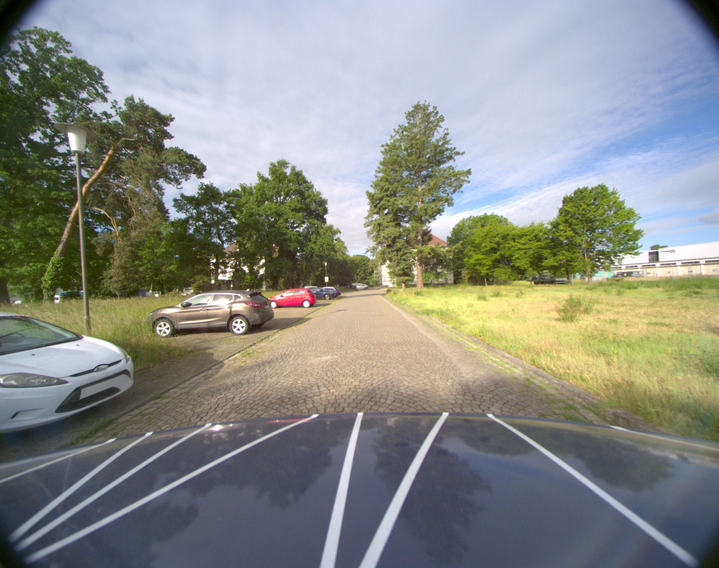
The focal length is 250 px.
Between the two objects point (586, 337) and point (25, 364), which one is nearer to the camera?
point (25, 364)

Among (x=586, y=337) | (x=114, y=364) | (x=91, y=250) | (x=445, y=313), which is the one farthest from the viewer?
(x=91, y=250)

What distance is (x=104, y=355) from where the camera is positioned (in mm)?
3954

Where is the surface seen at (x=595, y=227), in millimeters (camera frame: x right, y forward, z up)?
(24920, 26774, 6308)

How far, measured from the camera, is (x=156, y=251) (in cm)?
4689

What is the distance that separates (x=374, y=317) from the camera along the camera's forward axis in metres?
12.2

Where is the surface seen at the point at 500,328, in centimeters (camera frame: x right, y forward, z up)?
(434, 783, -129)

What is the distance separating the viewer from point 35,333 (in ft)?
12.9

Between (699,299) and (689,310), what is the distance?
18.7 feet

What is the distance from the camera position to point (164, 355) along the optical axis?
240 inches

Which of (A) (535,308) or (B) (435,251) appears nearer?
(A) (535,308)

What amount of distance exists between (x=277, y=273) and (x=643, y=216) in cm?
4882

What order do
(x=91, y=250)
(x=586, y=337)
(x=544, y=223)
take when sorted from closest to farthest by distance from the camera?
1. (x=586, y=337)
2. (x=91, y=250)
3. (x=544, y=223)

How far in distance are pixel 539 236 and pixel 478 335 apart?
41.0 metres

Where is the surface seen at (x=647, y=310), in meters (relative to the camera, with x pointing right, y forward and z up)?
(11.09, 9.79, -0.93)

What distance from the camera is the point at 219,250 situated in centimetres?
3386

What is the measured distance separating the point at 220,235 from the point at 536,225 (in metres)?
48.7

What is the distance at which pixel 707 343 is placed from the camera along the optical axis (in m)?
5.17

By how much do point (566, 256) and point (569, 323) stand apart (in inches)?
1020

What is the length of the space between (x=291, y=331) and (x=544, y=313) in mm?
10525

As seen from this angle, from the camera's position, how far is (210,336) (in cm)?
969

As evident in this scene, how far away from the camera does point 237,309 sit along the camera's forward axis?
8.84 m

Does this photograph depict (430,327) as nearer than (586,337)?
No
